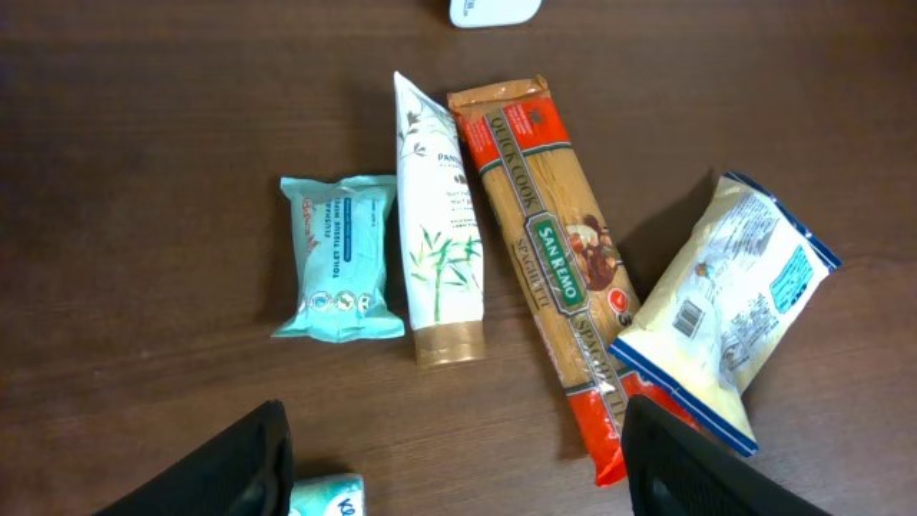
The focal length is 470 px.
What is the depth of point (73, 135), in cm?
33.7
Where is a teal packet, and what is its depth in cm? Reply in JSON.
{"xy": [338, 212], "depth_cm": 32.2}
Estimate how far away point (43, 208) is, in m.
0.319
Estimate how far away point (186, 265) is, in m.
0.327
